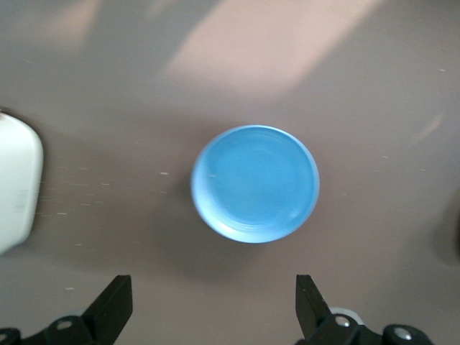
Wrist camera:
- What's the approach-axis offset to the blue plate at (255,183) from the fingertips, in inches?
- Roughly 11.9 in.
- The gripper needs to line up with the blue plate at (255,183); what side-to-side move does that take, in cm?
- From here, 4.8 cm right.
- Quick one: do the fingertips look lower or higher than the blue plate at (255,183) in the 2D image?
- In the 2D image, the fingertips appear lower than the blue plate at (255,183).
